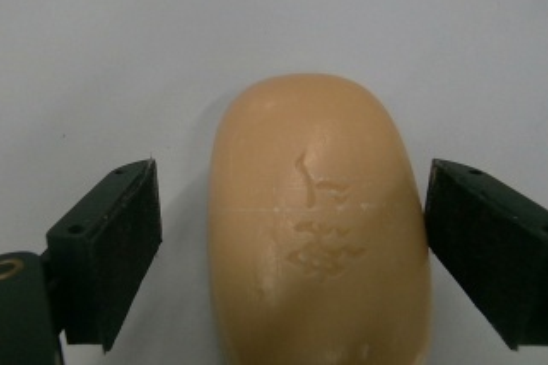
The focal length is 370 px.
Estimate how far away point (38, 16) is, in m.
0.141
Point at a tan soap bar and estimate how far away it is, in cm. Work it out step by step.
Location: (321, 280)
Edges: (209, 220), (422, 220)
Apparent size = 422 − 209 = 213 px
Actual size ≈ 5.2 cm
Distance = focal length × actual size / apparent size = 370 × 5.2 / 213 = 9.0 cm
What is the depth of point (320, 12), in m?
0.140
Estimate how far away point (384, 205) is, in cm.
9.1
